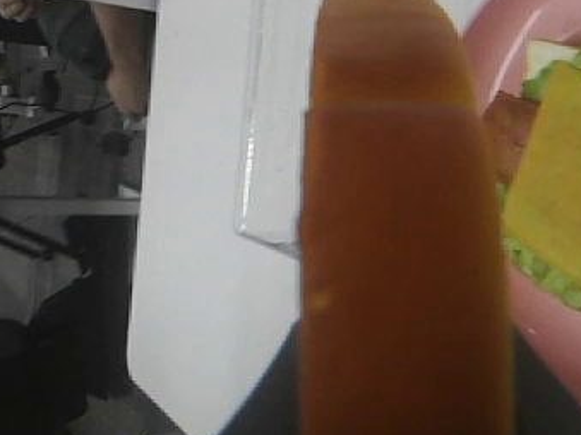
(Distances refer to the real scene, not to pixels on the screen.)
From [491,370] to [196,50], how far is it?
2.442 feet

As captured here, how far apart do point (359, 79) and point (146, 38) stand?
1.134m

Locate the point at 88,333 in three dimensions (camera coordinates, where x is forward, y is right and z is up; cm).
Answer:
(280.8, -62.3, -35.6)

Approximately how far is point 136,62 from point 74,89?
2.322 metres

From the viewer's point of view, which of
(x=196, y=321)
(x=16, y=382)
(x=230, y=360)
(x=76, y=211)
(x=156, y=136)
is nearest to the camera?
(x=230, y=360)

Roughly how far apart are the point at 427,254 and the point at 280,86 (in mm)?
546

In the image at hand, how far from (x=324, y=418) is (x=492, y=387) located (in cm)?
1.5

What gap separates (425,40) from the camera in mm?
100

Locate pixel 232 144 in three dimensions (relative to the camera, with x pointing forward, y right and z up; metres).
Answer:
(0.728, -0.049, 0.062)

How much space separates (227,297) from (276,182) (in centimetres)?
15.4

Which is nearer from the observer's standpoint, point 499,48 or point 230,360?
point 499,48

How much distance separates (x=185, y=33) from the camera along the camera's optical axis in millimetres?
813

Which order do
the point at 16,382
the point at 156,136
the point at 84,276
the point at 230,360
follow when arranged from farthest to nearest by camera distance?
1. the point at 84,276
2. the point at 16,382
3. the point at 156,136
4. the point at 230,360

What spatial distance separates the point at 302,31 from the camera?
0.613 m

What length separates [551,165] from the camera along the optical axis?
369 mm

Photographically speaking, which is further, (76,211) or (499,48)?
(76,211)

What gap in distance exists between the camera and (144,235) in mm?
893

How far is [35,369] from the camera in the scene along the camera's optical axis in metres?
2.396

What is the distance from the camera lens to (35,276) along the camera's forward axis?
381.3 centimetres

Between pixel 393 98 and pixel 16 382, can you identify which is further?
pixel 16 382

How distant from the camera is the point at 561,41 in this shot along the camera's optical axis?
0.398 m

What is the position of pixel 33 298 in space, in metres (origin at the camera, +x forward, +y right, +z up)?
(3.830, -1.077, -0.337)

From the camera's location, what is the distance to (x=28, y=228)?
3.362 metres
